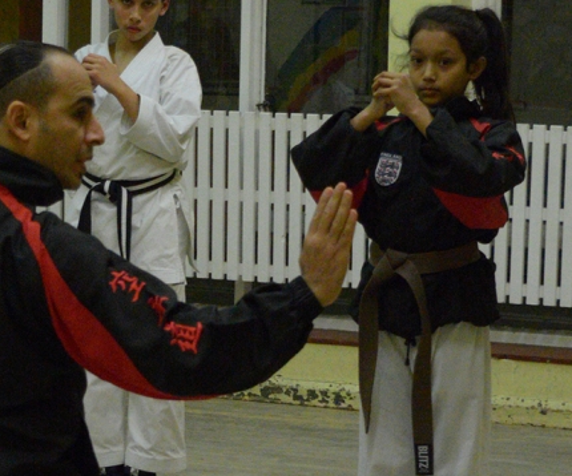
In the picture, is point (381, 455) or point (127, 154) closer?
point (381, 455)

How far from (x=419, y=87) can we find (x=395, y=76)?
0.16 metres

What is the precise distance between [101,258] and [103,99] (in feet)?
10.2

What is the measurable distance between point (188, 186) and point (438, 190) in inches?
169

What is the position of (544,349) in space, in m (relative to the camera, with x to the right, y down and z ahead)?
(1.13, 0.49, 8.17)

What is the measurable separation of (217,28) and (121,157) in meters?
2.93

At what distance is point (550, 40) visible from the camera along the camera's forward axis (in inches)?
332

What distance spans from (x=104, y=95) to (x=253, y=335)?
3238 mm

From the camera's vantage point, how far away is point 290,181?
8.40m

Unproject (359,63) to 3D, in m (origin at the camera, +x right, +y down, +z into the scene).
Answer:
(0.34, -0.81, 8.64)

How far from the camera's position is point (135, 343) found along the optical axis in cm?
291

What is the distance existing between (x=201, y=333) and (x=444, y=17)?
5.75 feet

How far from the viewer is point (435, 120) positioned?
4325mm

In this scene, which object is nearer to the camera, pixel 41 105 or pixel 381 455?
pixel 41 105

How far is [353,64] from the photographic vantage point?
341 inches

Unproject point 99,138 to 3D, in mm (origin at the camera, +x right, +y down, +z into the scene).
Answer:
(-330, -175, 3258)

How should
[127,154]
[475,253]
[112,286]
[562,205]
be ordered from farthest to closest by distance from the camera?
1. [562,205]
2. [127,154]
3. [475,253]
4. [112,286]

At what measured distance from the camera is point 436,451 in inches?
178

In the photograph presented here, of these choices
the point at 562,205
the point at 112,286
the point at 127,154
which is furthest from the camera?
the point at 562,205

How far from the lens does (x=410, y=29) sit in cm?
457

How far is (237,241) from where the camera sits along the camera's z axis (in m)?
8.48

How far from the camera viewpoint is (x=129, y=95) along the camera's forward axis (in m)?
5.77

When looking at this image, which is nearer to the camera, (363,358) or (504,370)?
(363,358)
